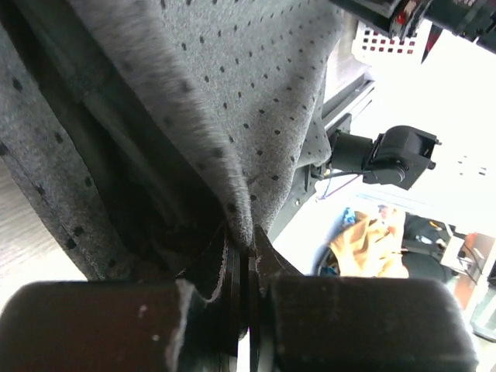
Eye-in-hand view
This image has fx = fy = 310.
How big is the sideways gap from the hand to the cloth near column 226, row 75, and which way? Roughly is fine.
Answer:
1 cm left
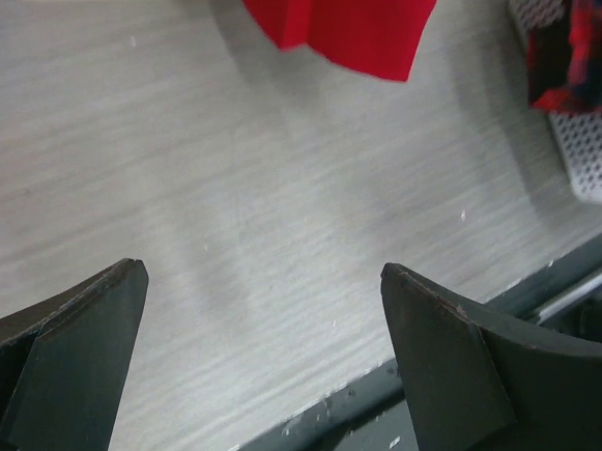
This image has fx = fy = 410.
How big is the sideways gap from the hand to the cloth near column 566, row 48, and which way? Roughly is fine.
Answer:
29 cm right
